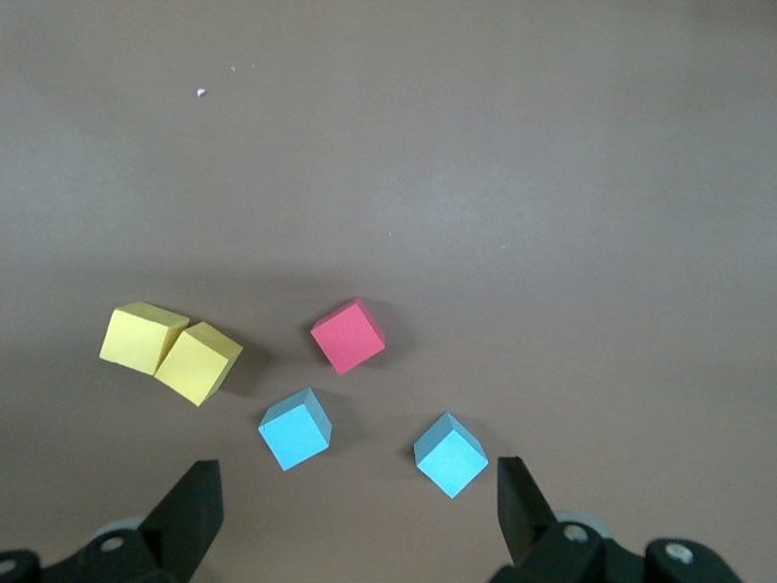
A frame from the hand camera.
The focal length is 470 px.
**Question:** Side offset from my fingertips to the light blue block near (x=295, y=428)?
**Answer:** 3.7 inches to the left

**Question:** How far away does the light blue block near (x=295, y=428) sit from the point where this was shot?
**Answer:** 20.7 inches

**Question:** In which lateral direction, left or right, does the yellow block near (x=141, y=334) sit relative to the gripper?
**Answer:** Left

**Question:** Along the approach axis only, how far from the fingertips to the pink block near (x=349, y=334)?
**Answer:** 13.9 inches

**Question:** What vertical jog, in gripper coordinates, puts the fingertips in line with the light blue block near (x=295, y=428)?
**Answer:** 5.2 inches down

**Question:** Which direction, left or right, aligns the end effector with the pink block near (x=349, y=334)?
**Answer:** Left

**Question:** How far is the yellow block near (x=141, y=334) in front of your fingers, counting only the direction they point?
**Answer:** 13.7 inches

